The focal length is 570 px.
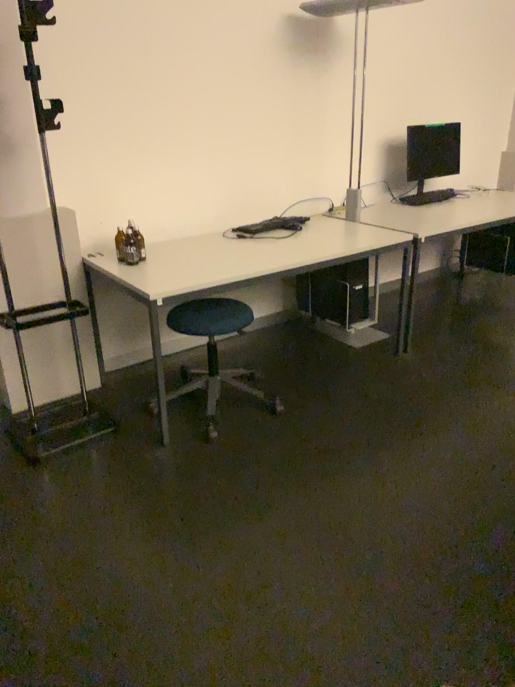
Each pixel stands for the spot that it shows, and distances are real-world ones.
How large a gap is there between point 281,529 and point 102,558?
2.08 ft

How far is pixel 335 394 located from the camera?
9.77 ft

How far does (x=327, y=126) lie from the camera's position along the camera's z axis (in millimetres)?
3746

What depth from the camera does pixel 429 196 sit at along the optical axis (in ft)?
13.5

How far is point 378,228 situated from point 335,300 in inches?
21.5

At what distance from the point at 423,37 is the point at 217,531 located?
3.62 meters

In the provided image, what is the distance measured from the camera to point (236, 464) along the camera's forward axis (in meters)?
2.44

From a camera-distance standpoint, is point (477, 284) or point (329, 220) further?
point (477, 284)

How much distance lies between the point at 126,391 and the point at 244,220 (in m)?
1.31

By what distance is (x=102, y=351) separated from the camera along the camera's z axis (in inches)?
127

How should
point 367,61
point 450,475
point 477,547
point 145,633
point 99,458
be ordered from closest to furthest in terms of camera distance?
1. point 145,633
2. point 477,547
3. point 450,475
4. point 99,458
5. point 367,61

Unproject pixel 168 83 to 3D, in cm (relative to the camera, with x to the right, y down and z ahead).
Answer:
(-46, -134, 302)

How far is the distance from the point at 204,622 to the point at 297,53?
10.2 feet

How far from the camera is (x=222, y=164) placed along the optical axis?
11.1ft

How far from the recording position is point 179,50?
118 inches

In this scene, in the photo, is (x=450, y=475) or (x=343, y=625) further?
(x=450, y=475)

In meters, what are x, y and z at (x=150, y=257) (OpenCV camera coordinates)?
(-0.52, -0.38, 2.78)

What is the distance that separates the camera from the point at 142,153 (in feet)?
10.0

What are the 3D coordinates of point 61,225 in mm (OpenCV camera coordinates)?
(-965, -548, 2830)

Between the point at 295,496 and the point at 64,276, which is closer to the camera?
the point at 295,496

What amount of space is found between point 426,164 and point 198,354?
212cm

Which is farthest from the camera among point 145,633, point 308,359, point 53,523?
point 308,359

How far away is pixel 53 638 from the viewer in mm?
1668
